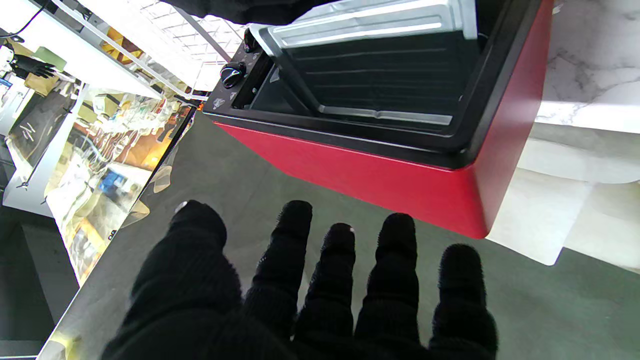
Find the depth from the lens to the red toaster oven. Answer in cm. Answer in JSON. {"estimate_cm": 22.5}
